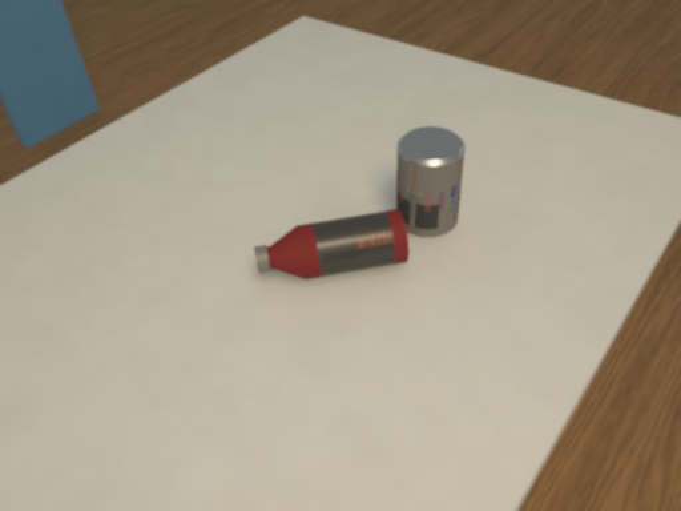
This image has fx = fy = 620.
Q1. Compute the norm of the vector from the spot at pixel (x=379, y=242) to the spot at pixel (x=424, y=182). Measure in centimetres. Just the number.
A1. 8.3

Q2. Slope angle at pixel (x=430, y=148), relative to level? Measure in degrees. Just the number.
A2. 0

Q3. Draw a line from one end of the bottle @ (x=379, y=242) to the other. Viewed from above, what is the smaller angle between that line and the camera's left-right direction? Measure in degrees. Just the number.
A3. 11

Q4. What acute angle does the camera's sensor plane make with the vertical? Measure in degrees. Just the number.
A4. 43

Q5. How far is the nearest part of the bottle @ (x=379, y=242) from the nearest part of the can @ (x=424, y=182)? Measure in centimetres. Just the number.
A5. 1.5

